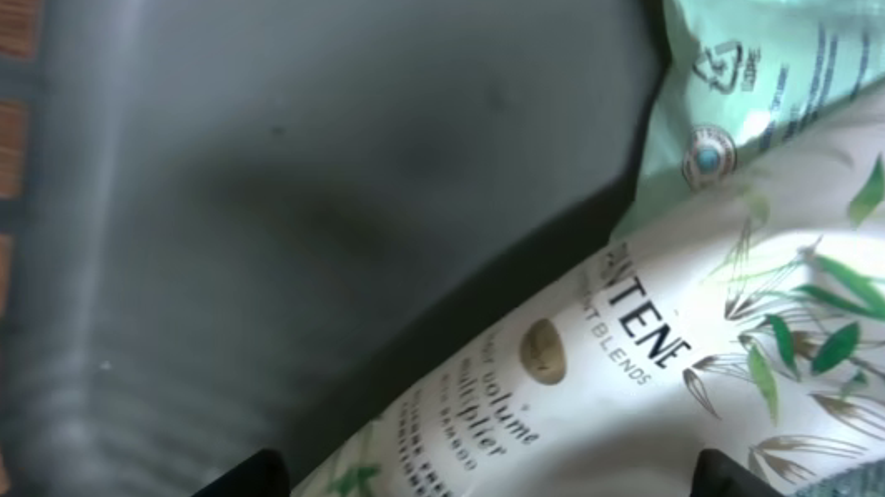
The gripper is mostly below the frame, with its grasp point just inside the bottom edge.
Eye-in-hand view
Input: what sideways move puts the gripper in line with the cream-coloured plastic tube? In inches, please. No need to be exact. Positive means right.
Output: 2
Input: Before grasping the pale green packet at column 782, row 49, what lateral and vertical alignment move is needed? In inches, please. No need to be exact. Count right and down as positive.
Output: [3, -3]
Input: tcp to the pale green packet at column 782, row 49 along the approach axis, how far
In inches, please. No need to be exact.
Output: 2
